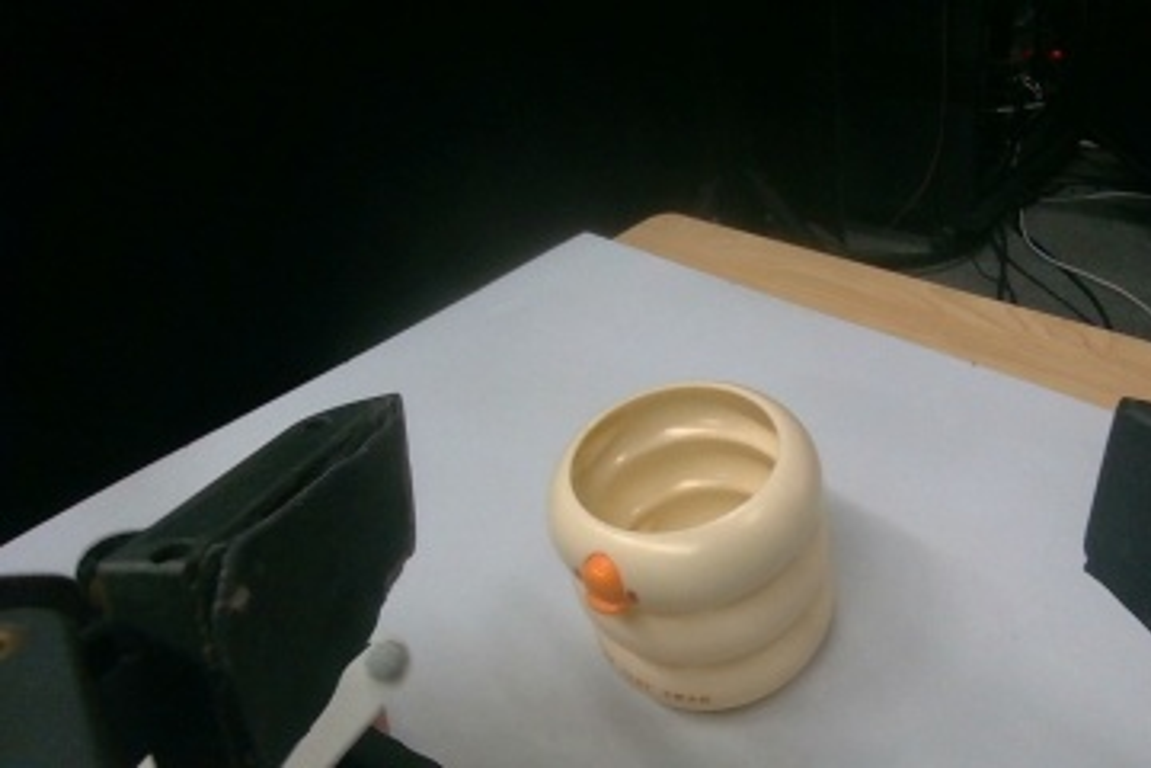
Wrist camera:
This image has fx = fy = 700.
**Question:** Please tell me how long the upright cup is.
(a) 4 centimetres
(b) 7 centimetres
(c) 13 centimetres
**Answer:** c

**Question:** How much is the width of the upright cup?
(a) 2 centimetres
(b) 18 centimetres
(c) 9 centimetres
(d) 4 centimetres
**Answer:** c

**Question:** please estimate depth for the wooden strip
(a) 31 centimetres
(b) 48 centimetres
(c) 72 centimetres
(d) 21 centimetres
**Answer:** b

